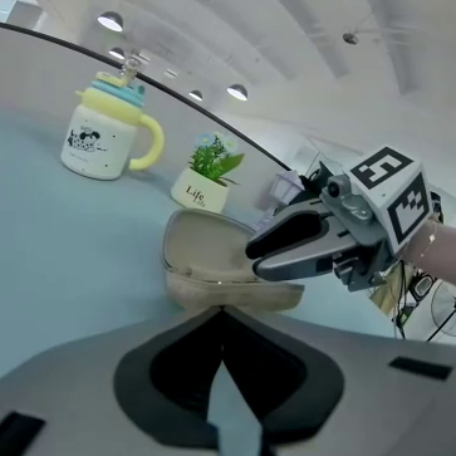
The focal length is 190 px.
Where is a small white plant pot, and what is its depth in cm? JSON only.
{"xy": [194, 191], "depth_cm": 39.1}
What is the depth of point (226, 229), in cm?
25.5
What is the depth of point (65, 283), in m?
0.121
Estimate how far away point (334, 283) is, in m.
0.461
